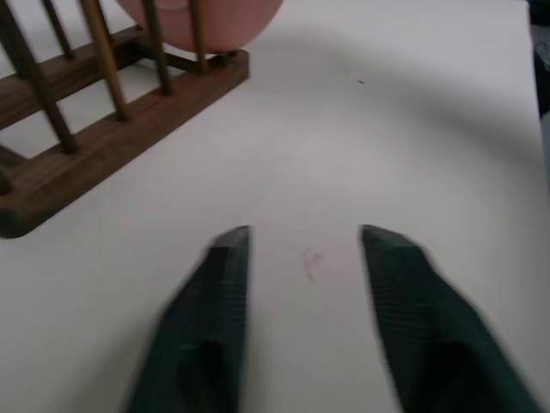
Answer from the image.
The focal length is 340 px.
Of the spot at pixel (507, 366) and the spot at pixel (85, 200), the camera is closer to the spot at pixel (507, 366).
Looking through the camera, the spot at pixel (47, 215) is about 0.175 meters away.
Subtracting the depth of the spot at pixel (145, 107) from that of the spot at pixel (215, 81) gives 0.035 meters.
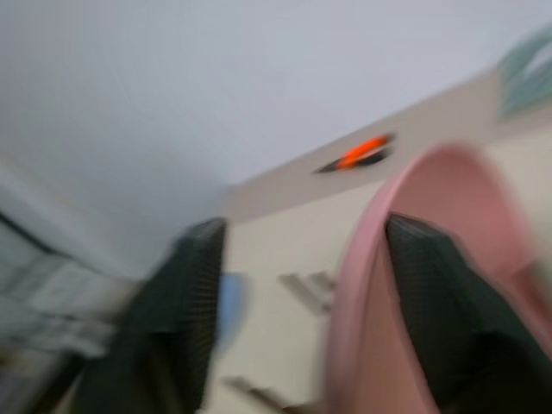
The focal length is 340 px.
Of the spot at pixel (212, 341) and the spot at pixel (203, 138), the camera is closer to the spot at pixel (212, 341).
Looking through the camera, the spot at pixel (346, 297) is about 0.094 meters away.
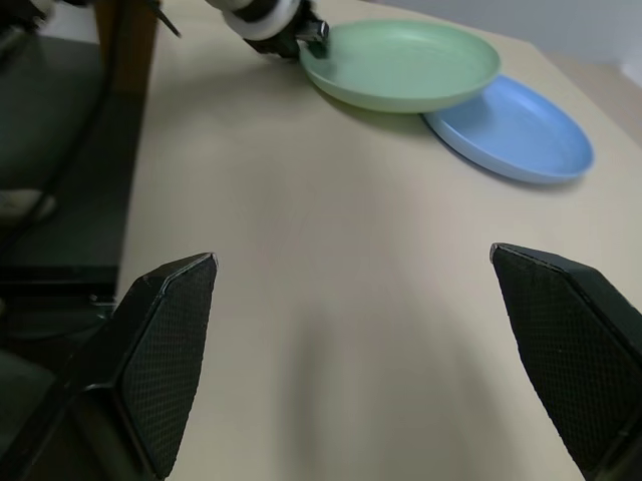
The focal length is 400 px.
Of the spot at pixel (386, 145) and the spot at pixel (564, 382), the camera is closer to the spot at pixel (564, 382).
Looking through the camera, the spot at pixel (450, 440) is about 0.184 meters away.
